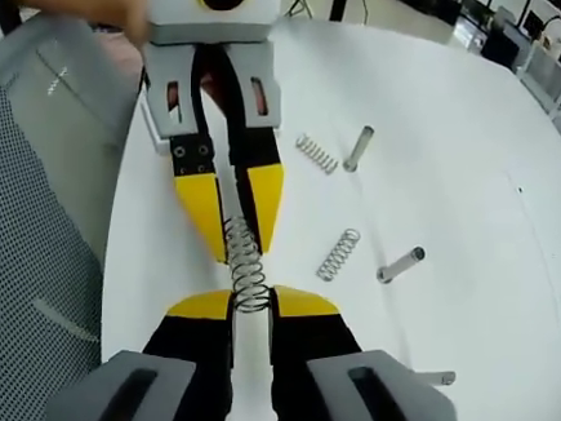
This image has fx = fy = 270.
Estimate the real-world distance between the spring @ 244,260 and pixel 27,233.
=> 18.1 centimetres.
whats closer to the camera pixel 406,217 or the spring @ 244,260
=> The spring @ 244,260.
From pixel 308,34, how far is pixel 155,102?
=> 45.6 centimetres.
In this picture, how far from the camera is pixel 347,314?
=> 21.8 centimetres.
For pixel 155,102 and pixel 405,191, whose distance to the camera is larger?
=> Pixel 405,191.
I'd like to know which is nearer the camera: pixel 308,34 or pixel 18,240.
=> Pixel 18,240.
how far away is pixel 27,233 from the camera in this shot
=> 15.0 centimetres.
